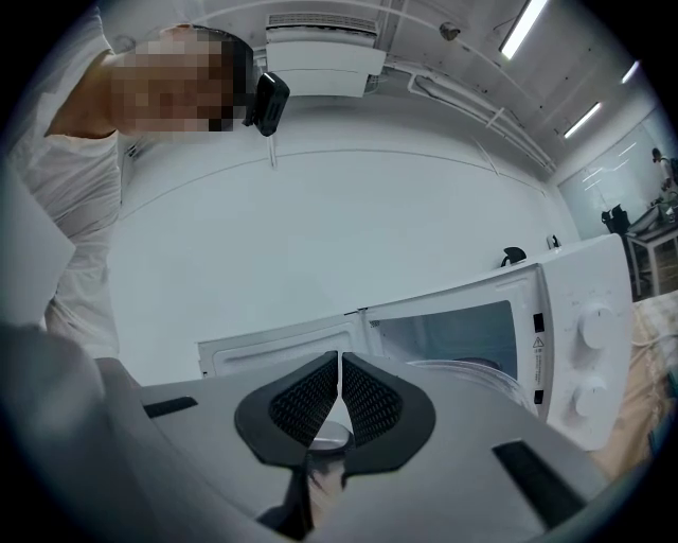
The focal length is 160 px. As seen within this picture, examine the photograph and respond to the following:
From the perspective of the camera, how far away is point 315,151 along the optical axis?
1.03 metres

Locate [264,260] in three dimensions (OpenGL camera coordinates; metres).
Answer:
(-0.412, 0.069, -0.829)

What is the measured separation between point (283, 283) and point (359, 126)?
60.15 inches

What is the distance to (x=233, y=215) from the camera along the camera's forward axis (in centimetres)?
85.6

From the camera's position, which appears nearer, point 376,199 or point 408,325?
point 408,325

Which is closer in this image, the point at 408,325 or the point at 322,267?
the point at 408,325

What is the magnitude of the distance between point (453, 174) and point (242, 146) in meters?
1.87

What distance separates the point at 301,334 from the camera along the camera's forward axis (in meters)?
0.30

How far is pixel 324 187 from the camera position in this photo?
964mm

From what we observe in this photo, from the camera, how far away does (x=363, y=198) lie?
97.9 centimetres

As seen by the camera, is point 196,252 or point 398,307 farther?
point 196,252

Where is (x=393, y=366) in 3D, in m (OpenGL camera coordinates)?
(0.031, -0.053, -0.081)

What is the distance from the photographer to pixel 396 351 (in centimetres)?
41.0

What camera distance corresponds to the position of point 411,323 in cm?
46.5

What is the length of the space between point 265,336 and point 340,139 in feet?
4.83

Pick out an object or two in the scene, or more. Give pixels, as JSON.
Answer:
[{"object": "microwave", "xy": [572, 328]}, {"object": "plate", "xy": [477, 370]}]

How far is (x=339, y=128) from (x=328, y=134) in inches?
5.53

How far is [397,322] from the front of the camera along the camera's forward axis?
43.0 cm
